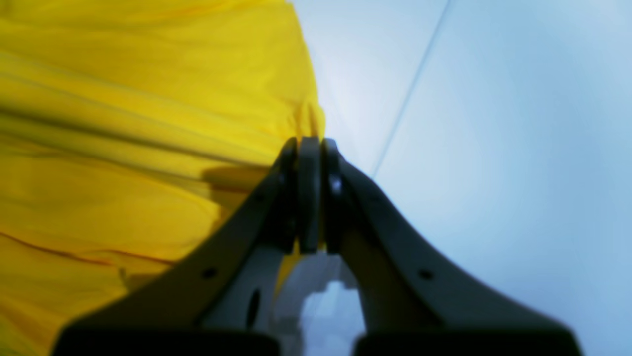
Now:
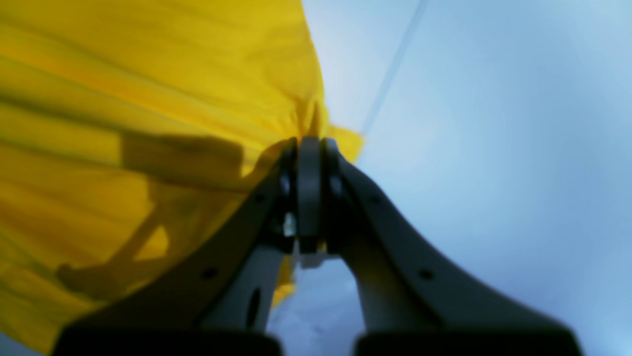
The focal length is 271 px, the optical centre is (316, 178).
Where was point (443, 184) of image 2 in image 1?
hidden
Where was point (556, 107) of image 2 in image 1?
[543, 183]
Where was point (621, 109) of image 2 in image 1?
[629, 174]
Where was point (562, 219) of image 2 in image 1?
[574, 304]
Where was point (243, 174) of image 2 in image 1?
hidden
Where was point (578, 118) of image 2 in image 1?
[574, 191]
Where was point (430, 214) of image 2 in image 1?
hidden
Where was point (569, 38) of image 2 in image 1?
[546, 112]
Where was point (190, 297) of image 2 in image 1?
on the gripper
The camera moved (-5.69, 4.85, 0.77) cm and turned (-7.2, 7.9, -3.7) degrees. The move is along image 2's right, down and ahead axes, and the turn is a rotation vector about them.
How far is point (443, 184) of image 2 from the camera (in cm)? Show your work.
In image 1: hidden, so can't triangulate
Estimated depth ≈ 22.1 cm
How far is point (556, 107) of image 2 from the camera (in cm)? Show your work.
In image 1: (543, 183)
Lens distortion: small
With the camera's turn undone = (543, 183) rotated by (7.2, -7.9, 3.7) degrees = (486, 162)
Parallax in x = 486 − 556 = -70 px
Pixels from centre = 486 − 316 = 170 px
Depth = (focal length × move right − pixels from centre × move ahead) ÷ parallax = (271 × (-5.69) − 170 × 0.77) ÷ (-70) = (-1541.99 − 130.9) ÷ (-70) = -1672.89 ÷ (-70) = 23.9 cm
